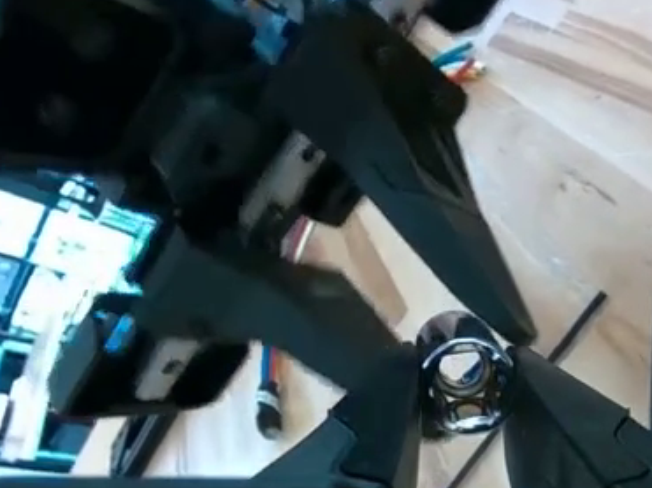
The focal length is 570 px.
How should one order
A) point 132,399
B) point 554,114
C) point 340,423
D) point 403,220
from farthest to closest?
point 554,114 > point 132,399 > point 403,220 > point 340,423

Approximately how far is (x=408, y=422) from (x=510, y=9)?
0.361 meters

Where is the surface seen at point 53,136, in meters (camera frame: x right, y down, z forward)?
(-0.060, -0.024, 0.138)

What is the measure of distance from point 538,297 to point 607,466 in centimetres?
21.2

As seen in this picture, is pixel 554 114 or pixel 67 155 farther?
pixel 554 114

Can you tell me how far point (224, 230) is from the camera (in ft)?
0.527

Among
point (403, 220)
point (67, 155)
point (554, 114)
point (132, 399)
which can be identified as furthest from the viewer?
point (554, 114)

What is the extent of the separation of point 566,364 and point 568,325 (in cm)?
1.8

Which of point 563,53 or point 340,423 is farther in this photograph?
point 563,53

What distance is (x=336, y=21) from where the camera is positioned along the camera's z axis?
0.407 feet

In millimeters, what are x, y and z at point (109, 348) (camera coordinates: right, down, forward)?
(-57, 28, 160)

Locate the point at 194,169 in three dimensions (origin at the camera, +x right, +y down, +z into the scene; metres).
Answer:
(-0.033, -0.019, 0.154)

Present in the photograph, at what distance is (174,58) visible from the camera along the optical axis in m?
0.149

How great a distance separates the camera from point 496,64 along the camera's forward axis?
0.358 metres

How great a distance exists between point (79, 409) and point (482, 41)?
0.333 metres

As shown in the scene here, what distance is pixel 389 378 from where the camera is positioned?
3.37 inches

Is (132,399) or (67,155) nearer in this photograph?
(67,155)

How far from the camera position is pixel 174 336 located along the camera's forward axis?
0.153 meters

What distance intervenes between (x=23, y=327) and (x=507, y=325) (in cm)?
454.5

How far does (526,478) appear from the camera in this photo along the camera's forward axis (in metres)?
0.077

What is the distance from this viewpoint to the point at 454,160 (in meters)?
0.148

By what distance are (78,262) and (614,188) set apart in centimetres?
451.0

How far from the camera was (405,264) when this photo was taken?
0.366m
